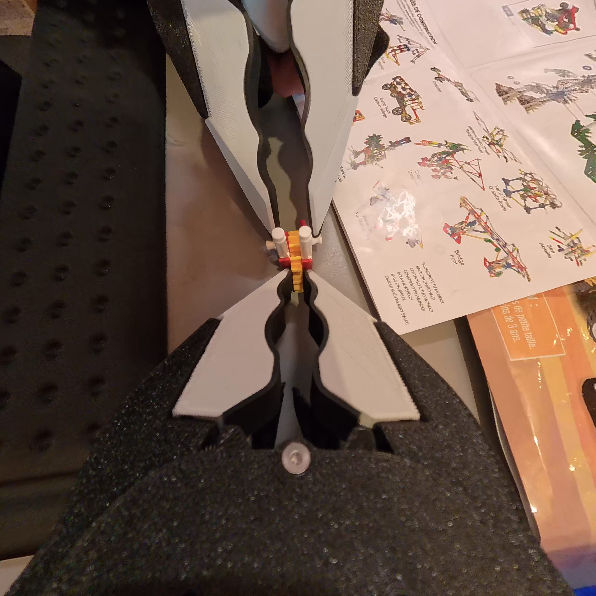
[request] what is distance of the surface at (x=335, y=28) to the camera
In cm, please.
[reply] 9.9
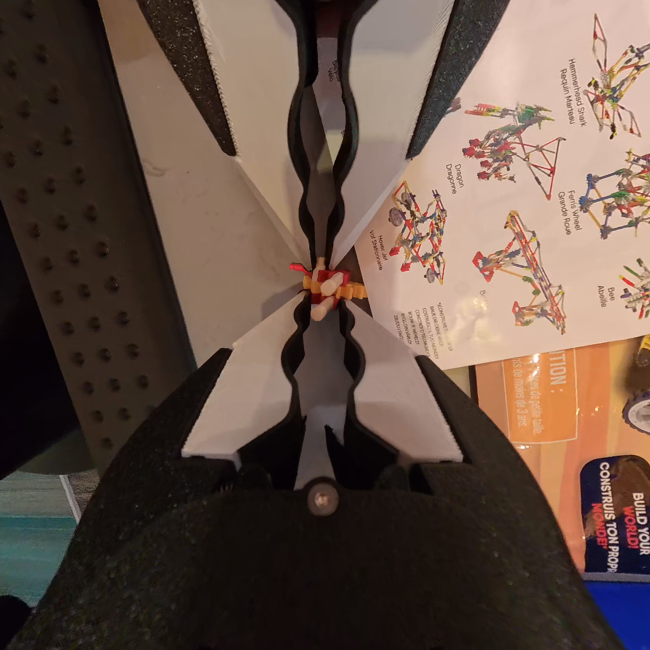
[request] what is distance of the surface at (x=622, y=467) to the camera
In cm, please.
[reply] 13.9
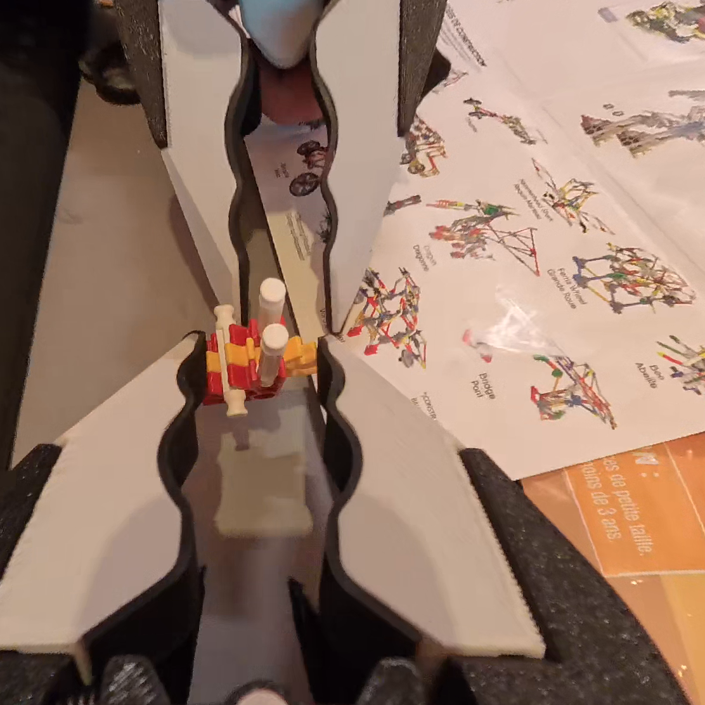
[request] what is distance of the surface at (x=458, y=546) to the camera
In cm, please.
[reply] 7.7
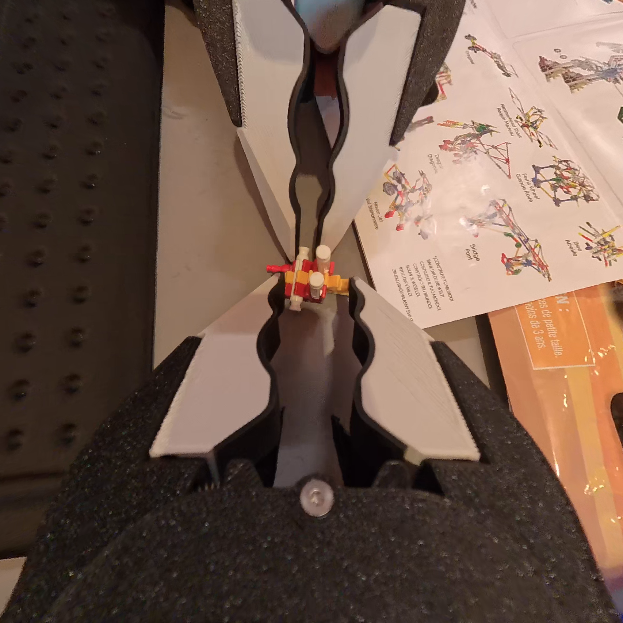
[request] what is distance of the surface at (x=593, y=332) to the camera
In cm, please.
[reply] 14.2
